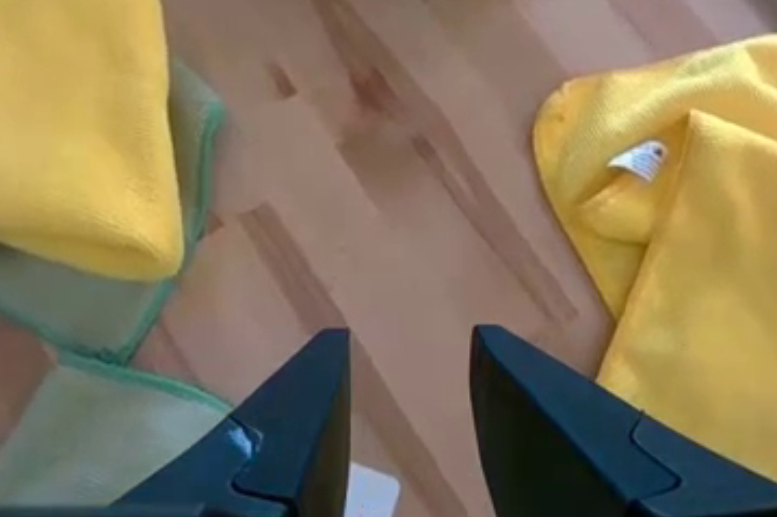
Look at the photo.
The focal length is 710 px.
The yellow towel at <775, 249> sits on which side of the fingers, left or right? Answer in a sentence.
With the gripper as reference, the yellow towel at <775, 249> sits to the right.
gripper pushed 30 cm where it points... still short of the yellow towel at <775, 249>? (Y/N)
N
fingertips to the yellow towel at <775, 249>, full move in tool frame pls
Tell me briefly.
You'd move 18.3 cm right, 6.2 cm down and 21.1 cm forward.
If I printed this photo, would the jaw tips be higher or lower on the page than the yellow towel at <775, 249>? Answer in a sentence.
The jaw tips are lower in the photo.
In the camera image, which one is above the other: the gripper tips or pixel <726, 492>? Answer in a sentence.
The gripper tips appear above pixel <726, 492> in the camera image.
